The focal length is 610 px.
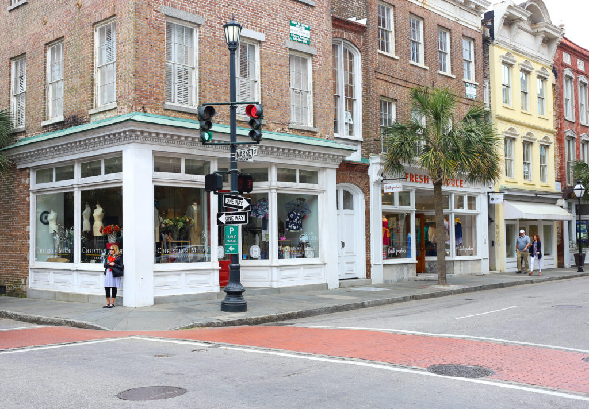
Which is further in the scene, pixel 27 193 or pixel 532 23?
pixel 532 23

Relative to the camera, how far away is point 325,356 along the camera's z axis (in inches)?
338

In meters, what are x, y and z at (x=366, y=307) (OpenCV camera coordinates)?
(1.83, 2.63, 15.68)

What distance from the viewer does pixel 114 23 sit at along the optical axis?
15.1 metres

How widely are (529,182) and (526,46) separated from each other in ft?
21.5

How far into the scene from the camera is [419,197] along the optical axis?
2416 cm

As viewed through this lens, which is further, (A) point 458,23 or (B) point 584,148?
(B) point 584,148

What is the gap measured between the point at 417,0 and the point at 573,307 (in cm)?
1375

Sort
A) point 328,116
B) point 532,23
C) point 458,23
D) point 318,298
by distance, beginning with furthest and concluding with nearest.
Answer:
point 532,23, point 458,23, point 328,116, point 318,298

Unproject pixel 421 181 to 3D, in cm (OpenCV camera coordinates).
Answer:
(477, -85, 2292)

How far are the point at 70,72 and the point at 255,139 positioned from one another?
6425 millimetres

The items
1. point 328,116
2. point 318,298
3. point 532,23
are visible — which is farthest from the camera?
point 532,23

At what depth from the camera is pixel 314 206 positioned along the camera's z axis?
18.6 metres

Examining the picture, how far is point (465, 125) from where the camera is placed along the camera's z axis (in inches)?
765

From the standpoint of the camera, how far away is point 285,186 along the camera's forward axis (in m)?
17.6

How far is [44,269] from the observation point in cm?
1692

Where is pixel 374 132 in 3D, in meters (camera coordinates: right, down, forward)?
(2.75, -2.47, 21.09)

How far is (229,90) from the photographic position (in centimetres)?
1645

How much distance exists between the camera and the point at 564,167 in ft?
105

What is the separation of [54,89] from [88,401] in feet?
42.0

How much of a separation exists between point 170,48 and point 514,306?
10.5 meters

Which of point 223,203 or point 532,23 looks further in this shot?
point 532,23

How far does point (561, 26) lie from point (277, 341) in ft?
93.2
